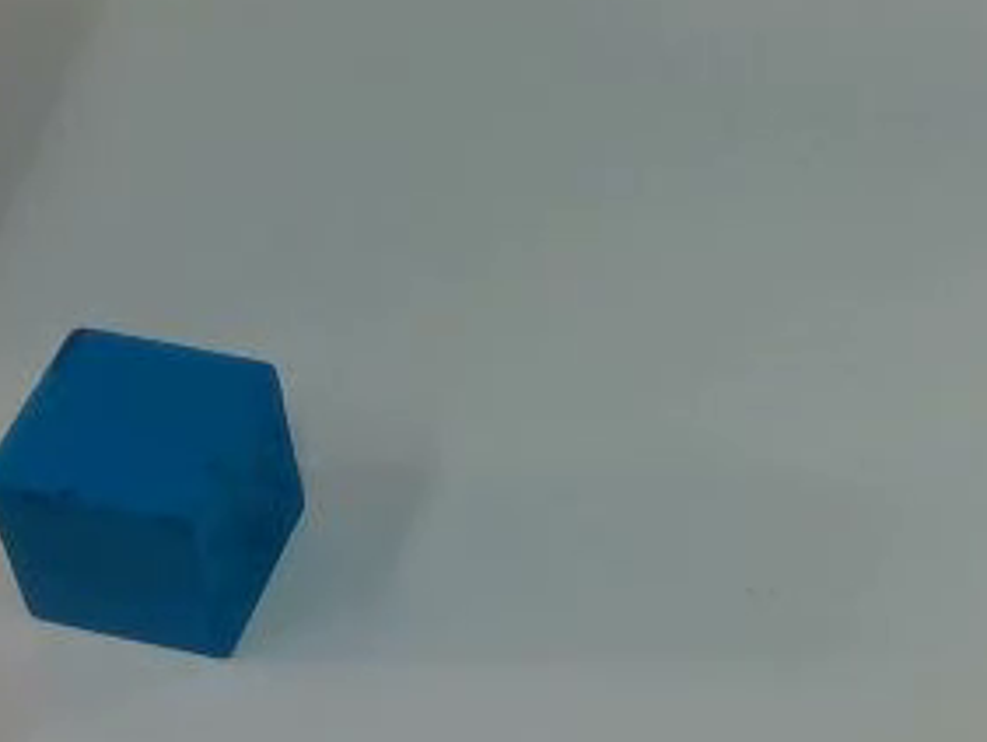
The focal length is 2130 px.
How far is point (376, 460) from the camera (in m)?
0.517
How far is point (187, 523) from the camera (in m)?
0.445
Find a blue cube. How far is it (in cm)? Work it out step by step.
Pixel: (145, 495)
Opposite edges: (113, 635), (173, 344)
Apparent size = sqrt((173 - 113)**2 + (635 - 344)**2) = 297 px
Physical size ~ 6.7 cm
Depth = focal length * physical size / apparent size = 2130 * 6.7 / 297 = 48.1 cm
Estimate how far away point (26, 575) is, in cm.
47.6
